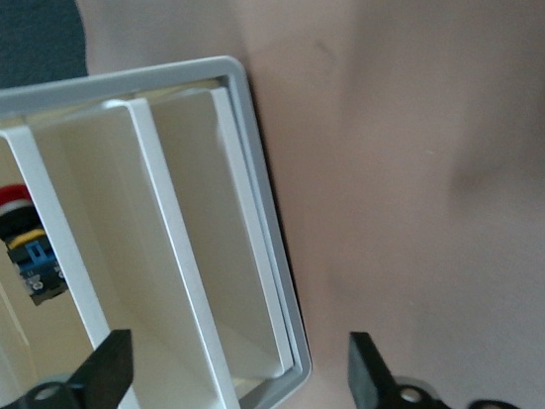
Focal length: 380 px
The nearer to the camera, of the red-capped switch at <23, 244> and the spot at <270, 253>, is the red-capped switch at <23, 244>.
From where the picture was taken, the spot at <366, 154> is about 23 centimeters away.
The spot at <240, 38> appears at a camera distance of 28 centimeters.
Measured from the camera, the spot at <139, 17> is 40 centimeters away.
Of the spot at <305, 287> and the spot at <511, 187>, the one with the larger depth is the spot at <305, 287>.
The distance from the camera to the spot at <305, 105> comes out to 25 centimeters.
